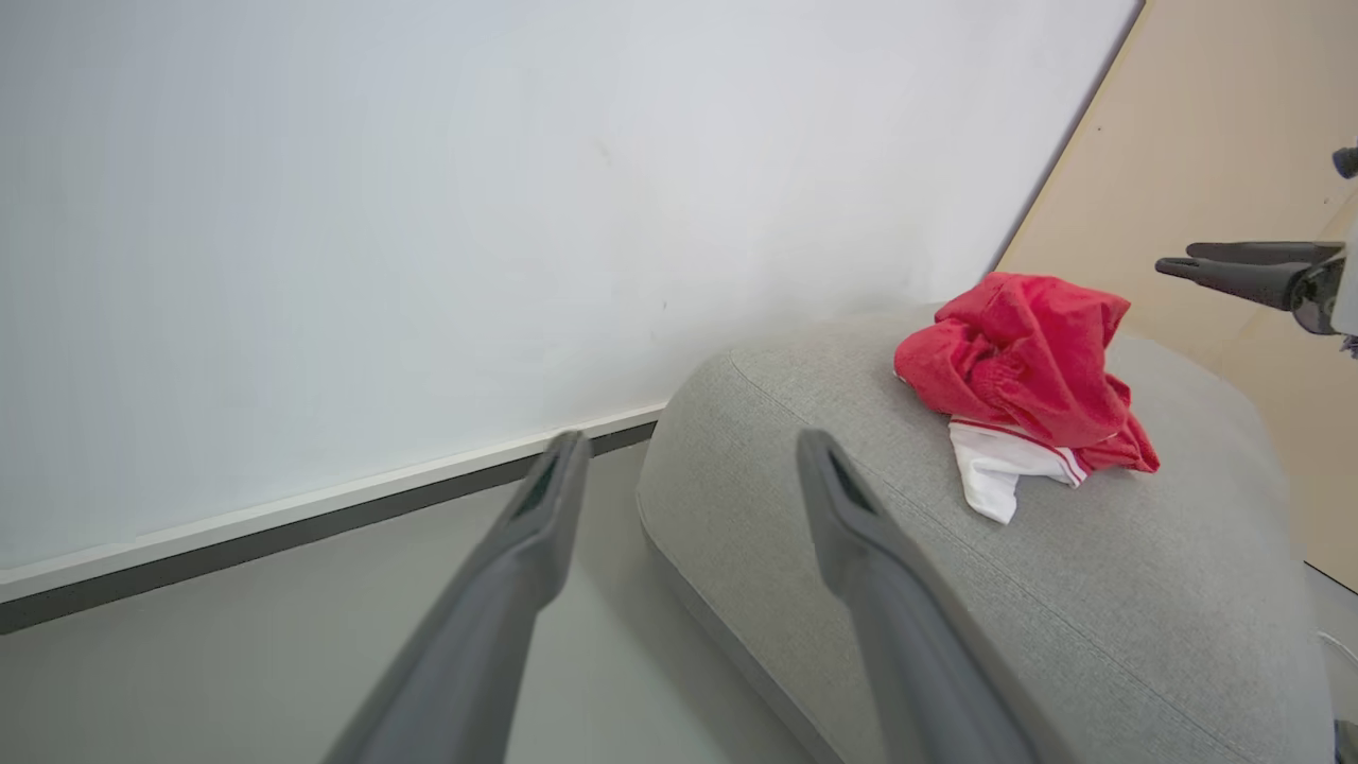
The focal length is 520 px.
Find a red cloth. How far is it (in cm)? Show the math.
Location: (1002, 367)
Endpoints: (1020, 426), (1075, 285)
Size in pixels = √((1075 − 1020)² + (426 − 285)²) = 151 px
Real size ≈ 11.6 cm
Distance = focal length × real size ÷ size in pixels = 520 × 11.6 ÷ 151 = 39.9 cm
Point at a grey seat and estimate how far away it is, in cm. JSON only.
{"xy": [1133, 595], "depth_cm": 33.3}
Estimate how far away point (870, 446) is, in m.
0.421
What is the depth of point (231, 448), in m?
0.464
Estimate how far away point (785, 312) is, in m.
0.954
